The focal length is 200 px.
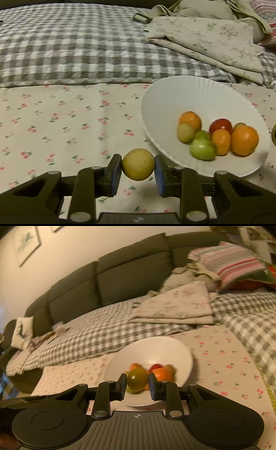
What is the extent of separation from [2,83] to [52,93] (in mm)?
119

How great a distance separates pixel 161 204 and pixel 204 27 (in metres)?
0.50

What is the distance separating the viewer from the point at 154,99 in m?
0.31

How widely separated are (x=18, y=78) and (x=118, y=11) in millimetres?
480

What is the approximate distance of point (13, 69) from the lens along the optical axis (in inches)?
13.19

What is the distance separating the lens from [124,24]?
0.51 metres

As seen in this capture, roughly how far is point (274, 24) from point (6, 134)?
0.76 meters

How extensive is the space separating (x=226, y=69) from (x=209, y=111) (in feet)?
0.49

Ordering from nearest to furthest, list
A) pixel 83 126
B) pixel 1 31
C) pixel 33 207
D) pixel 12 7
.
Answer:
1. pixel 33 207
2. pixel 83 126
3. pixel 1 31
4. pixel 12 7

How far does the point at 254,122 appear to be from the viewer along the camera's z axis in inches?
11.60

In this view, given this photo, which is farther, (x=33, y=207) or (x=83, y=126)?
(x=83, y=126)

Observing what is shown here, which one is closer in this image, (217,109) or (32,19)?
(217,109)

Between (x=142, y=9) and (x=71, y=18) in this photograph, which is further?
(x=142, y=9)

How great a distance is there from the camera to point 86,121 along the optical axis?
0.989 ft

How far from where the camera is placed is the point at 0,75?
1.079 ft

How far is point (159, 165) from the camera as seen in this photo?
0.413 ft

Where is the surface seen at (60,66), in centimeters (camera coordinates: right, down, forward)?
(-14.9, -8.8, 35.5)

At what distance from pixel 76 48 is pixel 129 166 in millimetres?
309

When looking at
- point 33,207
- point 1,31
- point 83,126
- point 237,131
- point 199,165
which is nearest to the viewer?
point 33,207

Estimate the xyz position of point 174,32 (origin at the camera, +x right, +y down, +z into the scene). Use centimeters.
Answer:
(9.0, -19.9, 46.0)

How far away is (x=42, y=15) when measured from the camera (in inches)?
21.74

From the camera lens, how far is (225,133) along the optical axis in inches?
9.96

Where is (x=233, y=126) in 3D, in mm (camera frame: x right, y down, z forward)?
(165, 25, 311)
